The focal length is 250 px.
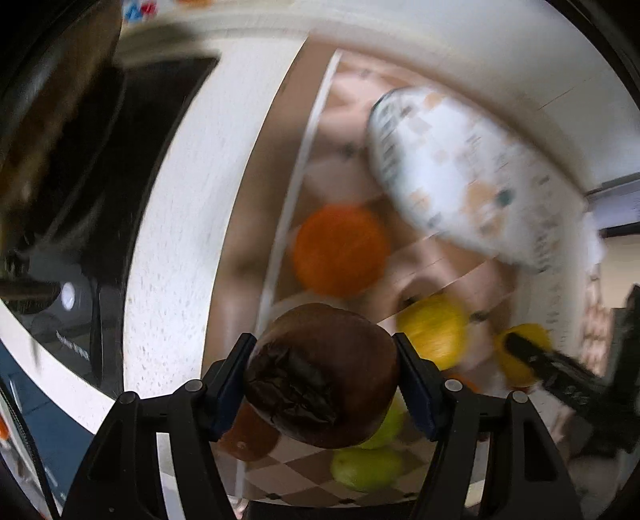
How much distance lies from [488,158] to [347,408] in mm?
297

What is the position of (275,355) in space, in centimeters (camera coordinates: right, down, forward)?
(-1.7, 3.0, 8.2)

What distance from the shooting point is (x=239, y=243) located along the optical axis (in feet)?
0.64

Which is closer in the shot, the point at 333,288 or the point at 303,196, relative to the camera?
the point at 333,288

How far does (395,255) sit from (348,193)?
6.8 centimetres

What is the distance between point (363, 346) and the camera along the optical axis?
0.277 ft

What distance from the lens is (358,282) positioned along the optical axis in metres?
0.17

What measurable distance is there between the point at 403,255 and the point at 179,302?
7.95 inches

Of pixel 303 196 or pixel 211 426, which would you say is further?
pixel 303 196

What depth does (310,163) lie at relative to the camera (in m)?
0.20

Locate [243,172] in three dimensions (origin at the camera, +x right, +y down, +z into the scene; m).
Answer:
(-0.070, -0.085, 0.195)

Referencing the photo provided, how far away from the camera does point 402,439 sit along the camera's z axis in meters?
0.21

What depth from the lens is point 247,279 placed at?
0.636 feet

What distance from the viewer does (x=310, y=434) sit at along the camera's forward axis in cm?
7.5

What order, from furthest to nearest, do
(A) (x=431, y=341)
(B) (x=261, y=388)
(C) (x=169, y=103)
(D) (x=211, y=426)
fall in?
(C) (x=169, y=103)
(A) (x=431, y=341)
(B) (x=261, y=388)
(D) (x=211, y=426)

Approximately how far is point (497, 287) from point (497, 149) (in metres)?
0.17

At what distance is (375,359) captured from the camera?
0.275 feet

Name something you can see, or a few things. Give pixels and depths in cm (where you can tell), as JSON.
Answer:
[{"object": "dark brown wrinkled fruit", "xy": [324, 372], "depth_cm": 7.5}, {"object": "black cooktop", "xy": [100, 159]}]
